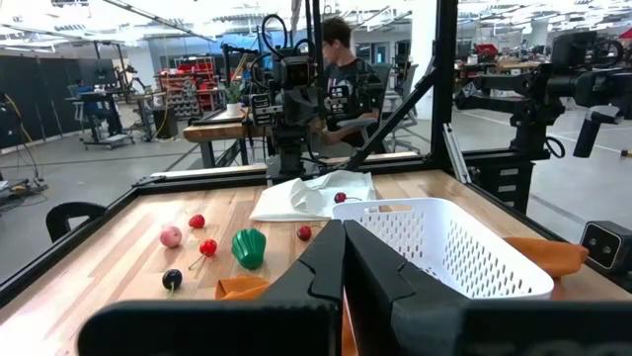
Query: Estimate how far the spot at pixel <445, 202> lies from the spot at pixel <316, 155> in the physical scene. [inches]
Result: 17.5 in.
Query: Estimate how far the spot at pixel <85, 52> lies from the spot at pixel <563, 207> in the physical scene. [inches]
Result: 248.4 in.
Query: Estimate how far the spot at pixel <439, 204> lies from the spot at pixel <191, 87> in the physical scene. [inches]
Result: 206.4 in.
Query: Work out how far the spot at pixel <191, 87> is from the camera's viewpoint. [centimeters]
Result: 495.1 cm.
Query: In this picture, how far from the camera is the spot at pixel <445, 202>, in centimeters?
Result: 38.3 cm.
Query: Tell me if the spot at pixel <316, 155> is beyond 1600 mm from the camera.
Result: No.
